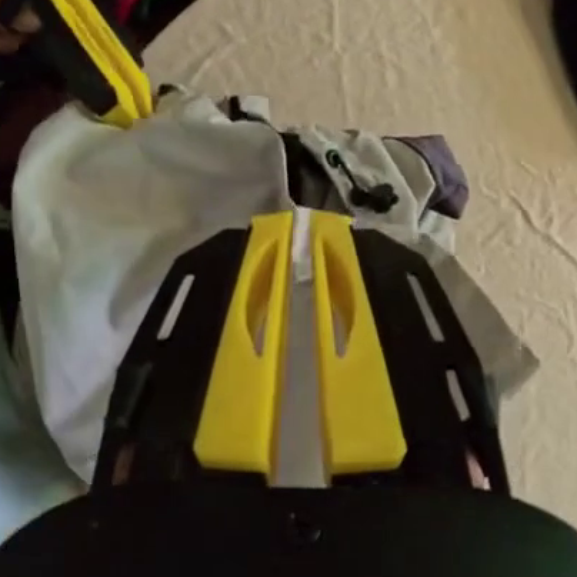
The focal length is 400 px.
(1) Is the distance from the camera to the spot at (194,379) smaller than the distance from the camera to the spot at (429,94)? Answer in JSON.
Solution: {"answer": true}
(2) Okay, the spot at (133,14) versus the spot at (514,467): which one's closer to the camera? Answer in JSON.
Solution: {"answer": "spot at (514,467)"}
(3) Distance of the spot at (519,157) from the lens (cm)? A rough figure will do. Answer in JSON.
Solution: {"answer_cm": 34}
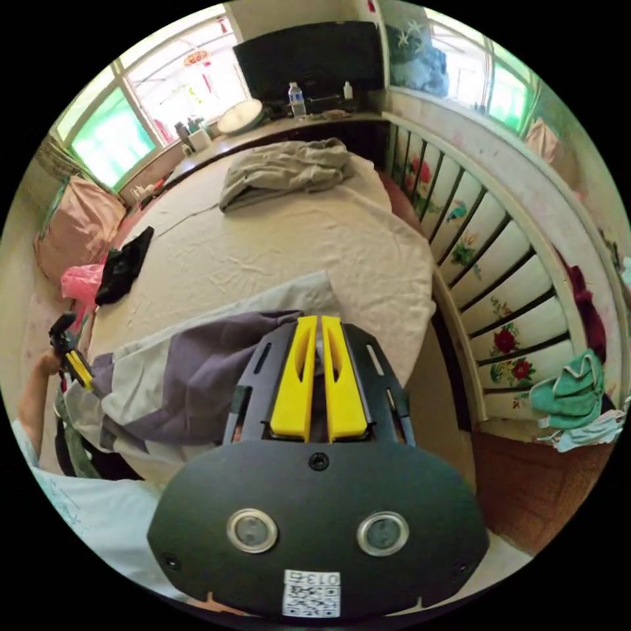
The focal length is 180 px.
(4) Is the distance from the camera to the spot at (369,461) smaller than the distance from the camera to the spot at (305,259)? Answer in JSON.
Solution: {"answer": true}
(5) Okay, the spot at (248,163) versus the spot at (213,173): which one's closer to the camera? Answer in JSON.
Solution: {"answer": "spot at (248,163)"}
(6) Distance of the spot at (370,236) from the lens (cm)? A rough figure will do. Answer in JSON.
Solution: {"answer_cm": 36}
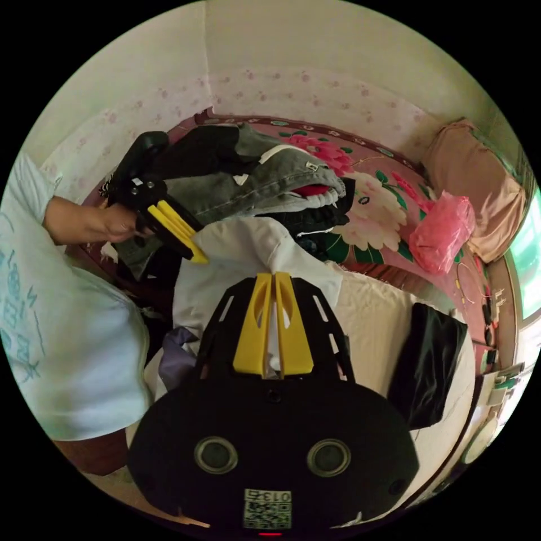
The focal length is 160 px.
(7) Is the distance from the camera to the spot at (367,205) smaller than the distance from the camera to the spot at (402,322)? Answer in JSON.
Solution: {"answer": false}
(8) Okay, the spot at (393,240) versus the spot at (282,173): which one's closer to the camera? Answer in JSON.
Solution: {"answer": "spot at (282,173)"}
(9) Distance of the spot at (295,160) from the lens (cm)? A rough figure will do. Answer in JSON.
Solution: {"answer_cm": 31}
